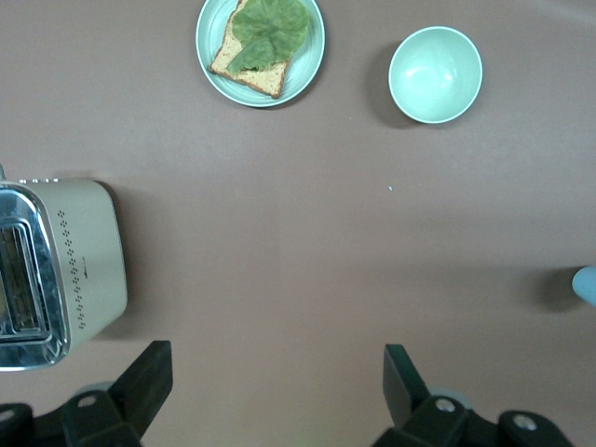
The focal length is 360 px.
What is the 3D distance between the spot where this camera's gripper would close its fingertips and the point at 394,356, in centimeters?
5.5

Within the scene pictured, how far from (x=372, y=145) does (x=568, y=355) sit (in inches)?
20.08

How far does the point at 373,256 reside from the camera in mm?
621

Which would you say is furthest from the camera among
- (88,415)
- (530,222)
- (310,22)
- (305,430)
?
(305,430)

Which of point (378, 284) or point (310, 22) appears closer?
point (310, 22)

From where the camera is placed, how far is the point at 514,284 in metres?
0.619

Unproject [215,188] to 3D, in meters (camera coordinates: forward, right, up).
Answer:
(0.612, -0.145, 0.066)

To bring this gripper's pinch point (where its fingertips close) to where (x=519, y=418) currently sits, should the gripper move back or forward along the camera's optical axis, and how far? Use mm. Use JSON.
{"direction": "back", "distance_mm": 67}

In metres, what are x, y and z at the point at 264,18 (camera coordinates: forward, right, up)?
(0.541, -0.054, 0.316)

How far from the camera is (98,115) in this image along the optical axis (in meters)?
0.600

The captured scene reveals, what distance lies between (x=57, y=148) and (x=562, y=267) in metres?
0.888

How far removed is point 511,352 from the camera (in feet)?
2.094

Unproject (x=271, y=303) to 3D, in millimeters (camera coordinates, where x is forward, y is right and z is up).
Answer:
(641, -52, -134)

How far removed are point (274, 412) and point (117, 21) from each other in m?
0.727

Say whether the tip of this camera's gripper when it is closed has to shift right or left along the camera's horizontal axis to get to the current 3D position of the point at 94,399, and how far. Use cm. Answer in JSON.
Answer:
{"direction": "left", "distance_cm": 5.0}

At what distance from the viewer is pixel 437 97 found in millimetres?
560

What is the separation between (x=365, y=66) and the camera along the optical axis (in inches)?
22.55

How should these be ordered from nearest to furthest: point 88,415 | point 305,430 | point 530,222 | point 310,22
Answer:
point 88,415, point 310,22, point 530,222, point 305,430

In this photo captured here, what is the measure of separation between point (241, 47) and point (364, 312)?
18.91 inches

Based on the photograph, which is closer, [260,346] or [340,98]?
[340,98]

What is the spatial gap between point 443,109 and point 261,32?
30.3cm

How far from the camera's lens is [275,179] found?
60.6cm

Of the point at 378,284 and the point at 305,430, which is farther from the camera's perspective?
the point at 305,430

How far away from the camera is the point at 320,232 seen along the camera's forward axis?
2.026 feet

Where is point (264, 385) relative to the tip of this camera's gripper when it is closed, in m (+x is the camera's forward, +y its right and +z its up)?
(0.501, -0.056, -0.229)

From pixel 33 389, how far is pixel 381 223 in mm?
722

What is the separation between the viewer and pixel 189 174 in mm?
610
